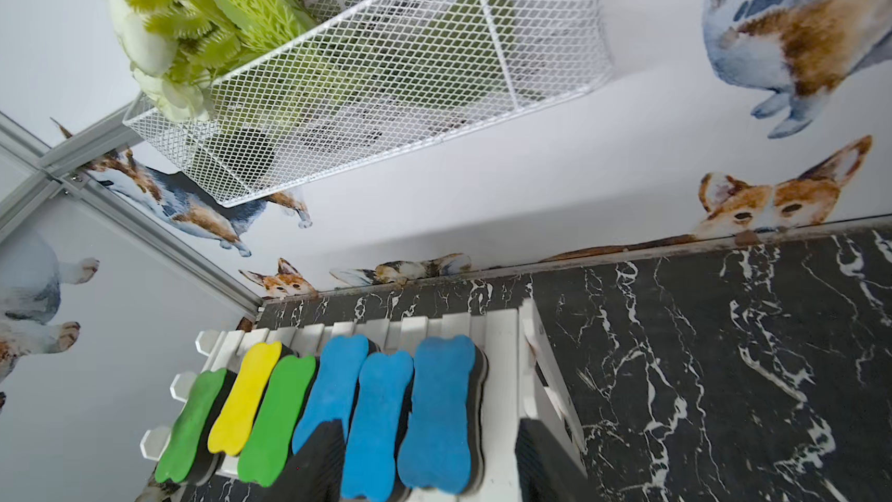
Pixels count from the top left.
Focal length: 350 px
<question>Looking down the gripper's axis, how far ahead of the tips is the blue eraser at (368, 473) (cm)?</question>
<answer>4.8 cm</answer>
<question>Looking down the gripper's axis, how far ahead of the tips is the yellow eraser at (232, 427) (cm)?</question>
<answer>9.4 cm</answer>
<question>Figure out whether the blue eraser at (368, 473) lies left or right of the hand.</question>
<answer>left</answer>
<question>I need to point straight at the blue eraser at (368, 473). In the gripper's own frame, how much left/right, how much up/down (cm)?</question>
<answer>left: 3.7 cm / down: 9.3 cm</answer>
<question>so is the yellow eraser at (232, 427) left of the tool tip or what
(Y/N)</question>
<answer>Y</answer>
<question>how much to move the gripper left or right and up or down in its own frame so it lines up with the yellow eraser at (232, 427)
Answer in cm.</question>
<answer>left: 13.8 cm / down: 12.2 cm</answer>
